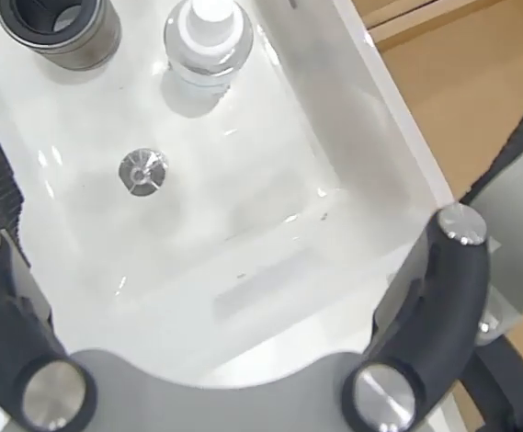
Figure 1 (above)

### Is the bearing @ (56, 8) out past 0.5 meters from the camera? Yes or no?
no

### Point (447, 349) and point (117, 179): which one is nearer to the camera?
point (447, 349)

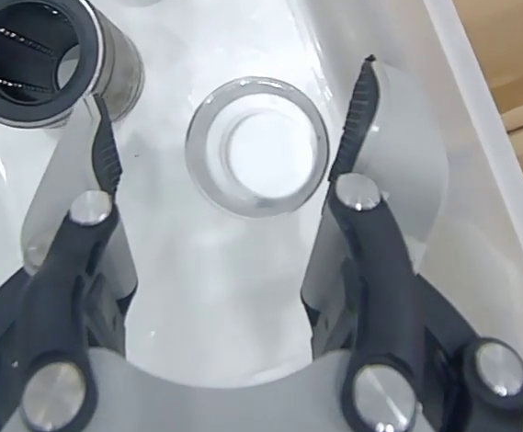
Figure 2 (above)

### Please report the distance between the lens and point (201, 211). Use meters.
0.218 meters

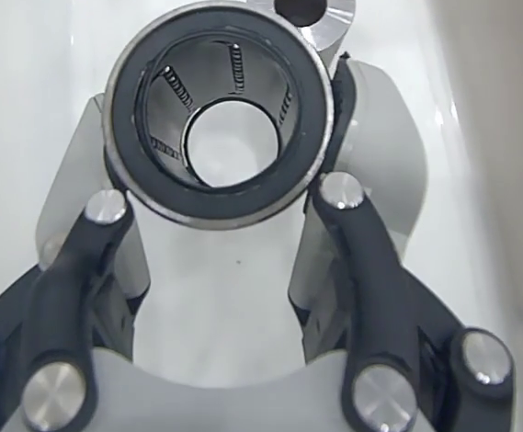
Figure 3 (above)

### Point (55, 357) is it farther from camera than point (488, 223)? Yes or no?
no

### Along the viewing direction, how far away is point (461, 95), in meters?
0.185 meters

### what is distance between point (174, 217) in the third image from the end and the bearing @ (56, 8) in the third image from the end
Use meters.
0.149 meters

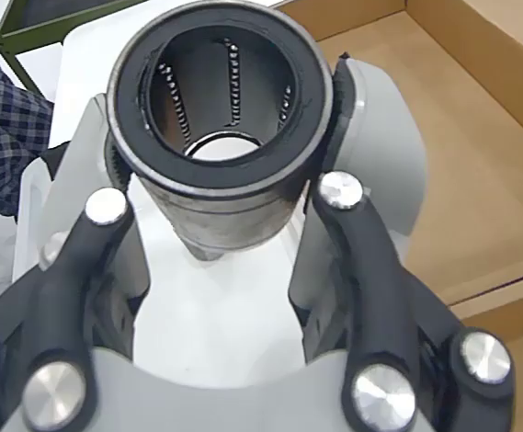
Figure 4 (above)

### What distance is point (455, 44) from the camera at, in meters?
0.398 meters

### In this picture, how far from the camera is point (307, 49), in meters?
0.104 meters

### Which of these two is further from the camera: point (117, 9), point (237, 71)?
point (117, 9)

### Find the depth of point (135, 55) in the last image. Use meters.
0.103 meters

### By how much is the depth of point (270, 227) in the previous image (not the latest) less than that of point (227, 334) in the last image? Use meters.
0.150 meters

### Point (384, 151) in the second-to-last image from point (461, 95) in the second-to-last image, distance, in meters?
0.110 meters

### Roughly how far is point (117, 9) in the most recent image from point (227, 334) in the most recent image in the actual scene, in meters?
0.778 meters

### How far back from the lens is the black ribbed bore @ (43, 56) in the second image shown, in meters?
0.178 meters

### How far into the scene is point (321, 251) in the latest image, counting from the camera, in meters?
0.093 meters

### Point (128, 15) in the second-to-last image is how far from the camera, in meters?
0.190 meters

